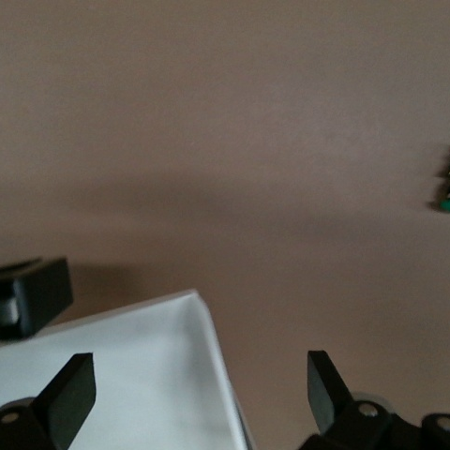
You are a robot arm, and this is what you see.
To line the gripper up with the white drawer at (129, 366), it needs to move 0.05 metres to the left.
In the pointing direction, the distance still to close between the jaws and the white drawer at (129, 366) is 0.08 metres.
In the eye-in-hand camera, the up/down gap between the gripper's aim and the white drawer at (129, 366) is 0.05 metres down.
